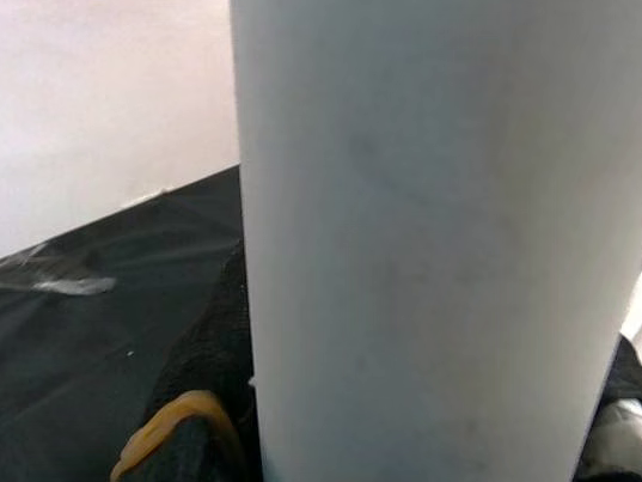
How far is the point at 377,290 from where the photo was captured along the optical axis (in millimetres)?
54

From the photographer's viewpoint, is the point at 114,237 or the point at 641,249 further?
the point at 114,237

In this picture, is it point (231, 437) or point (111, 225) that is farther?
point (111, 225)

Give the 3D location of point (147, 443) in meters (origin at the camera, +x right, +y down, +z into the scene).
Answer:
(-0.023, 0.027, 0.065)

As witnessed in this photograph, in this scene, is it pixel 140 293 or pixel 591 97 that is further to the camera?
pixel 140 293

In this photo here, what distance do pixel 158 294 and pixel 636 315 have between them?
0.997 ft

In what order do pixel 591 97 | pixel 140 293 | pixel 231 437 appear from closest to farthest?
1. pixel 591 97
2. pixel 231 437
3. pixel 140 293

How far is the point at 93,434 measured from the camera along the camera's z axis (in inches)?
9.26

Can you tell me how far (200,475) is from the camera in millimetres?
62

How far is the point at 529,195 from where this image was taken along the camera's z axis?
4.8cm

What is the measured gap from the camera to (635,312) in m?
0.280

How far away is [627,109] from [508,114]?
0.041 feet

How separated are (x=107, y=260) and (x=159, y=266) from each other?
0.044 meters

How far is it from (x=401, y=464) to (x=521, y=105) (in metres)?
0.045

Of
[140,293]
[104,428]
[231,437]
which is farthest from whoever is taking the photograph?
[140,293]

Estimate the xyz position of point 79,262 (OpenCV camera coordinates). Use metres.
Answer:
(-0.185, 0.017, 0.373)

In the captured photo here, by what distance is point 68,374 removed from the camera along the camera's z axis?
269mm

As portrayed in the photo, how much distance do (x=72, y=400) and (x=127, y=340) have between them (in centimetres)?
4.7

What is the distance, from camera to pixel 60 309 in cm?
32.1

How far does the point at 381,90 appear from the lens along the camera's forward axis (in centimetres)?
4.6

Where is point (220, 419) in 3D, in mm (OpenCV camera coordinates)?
(-13, 24, 64)

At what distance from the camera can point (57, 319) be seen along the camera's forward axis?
312mm

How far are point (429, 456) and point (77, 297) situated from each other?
1.073ft
